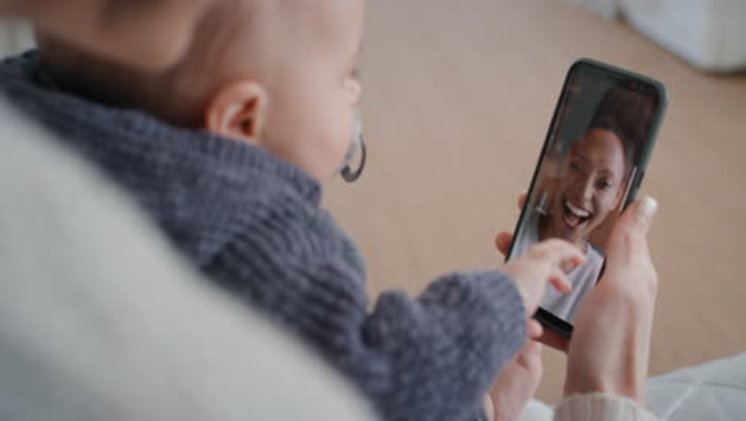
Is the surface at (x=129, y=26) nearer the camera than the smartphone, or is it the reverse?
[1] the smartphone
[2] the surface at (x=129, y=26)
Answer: [2]
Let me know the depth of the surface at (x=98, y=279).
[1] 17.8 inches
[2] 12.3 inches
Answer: [2]
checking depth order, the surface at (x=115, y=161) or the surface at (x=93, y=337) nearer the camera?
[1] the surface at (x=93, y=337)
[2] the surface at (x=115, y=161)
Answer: [1]
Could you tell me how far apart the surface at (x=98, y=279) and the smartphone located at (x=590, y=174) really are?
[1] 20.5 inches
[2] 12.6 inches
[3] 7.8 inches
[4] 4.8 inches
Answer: [2]
